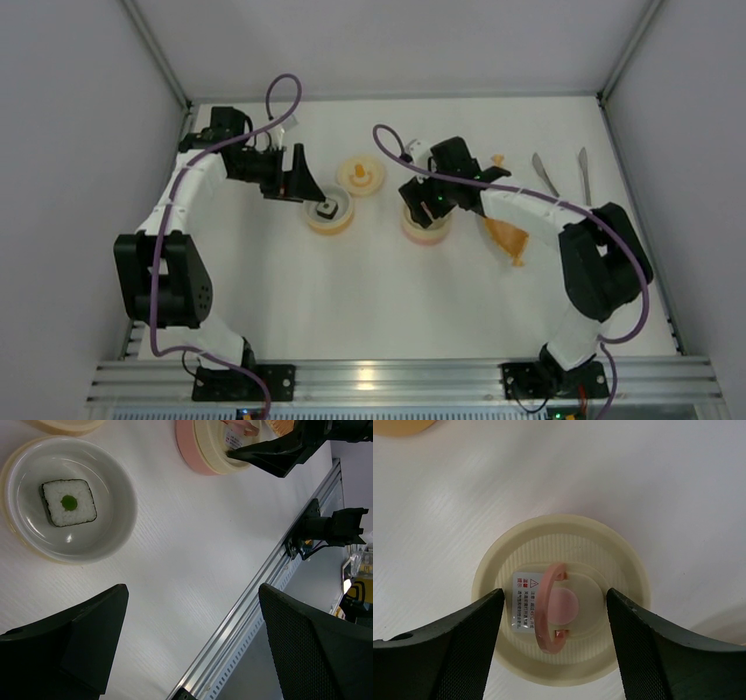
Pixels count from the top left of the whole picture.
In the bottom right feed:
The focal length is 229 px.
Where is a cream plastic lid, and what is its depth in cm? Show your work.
Pixel: (565, 545)
Edges: (516, 674), (598, 522)
Apparent span = √((598 − 516)² + (674 − 522)²) = 173 px
Physical span ≈ 11.0 cm
Depth = focal length × physical span ÷ apparent span = 229 × 11.0 ÷ 173 = 14.6 cm
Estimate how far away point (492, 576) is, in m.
0.143
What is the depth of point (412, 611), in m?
0.219
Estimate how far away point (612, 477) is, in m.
0.192
